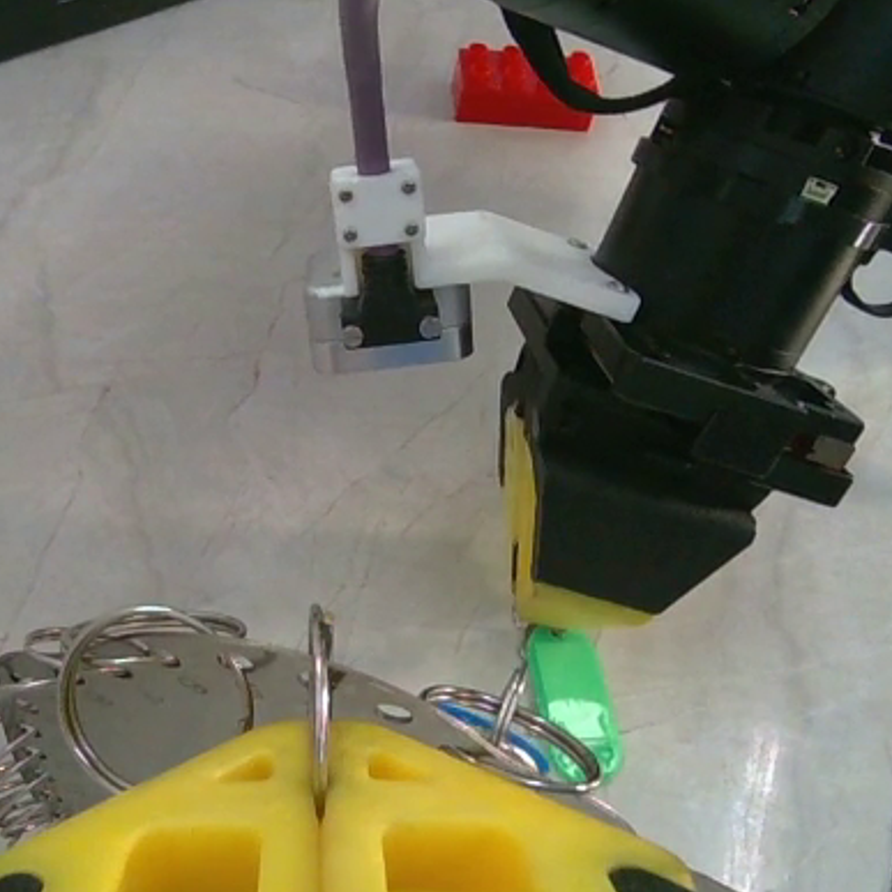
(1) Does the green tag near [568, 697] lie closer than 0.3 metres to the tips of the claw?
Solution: Yes.
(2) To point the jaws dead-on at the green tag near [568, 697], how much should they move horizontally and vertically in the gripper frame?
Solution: Right 0.073 metres / down 0.111 metres.
